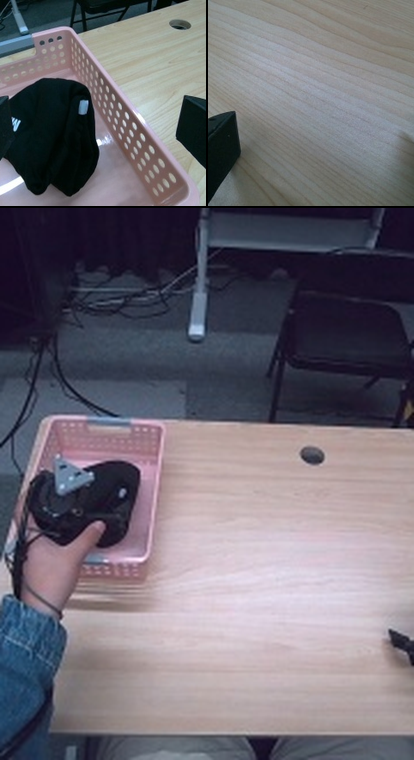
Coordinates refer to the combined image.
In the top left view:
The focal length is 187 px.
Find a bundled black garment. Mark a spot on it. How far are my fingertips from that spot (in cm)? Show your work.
Where the fingertips would meet: pixel (96, 106), depth ≈ 11.2 cm
Bundled black garment: pixel (58, 132), depth ≈ 18.1 cm
Forward = object depth - fingertip depth = 18.1 - 11.2 = 6.9 cm
Right of the fingertips ≈ -3.0 cm
Down from the fingertips ≈ 2.7 cm
Distance = sqrt(forward^2 + right^2 + down^2) = sqrt(6.9^2 + (-3.0)^2 + 2.7^2) = 8.0 cm
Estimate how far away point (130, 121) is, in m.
0.209
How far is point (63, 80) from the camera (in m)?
0.204
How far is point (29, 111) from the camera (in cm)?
24.4
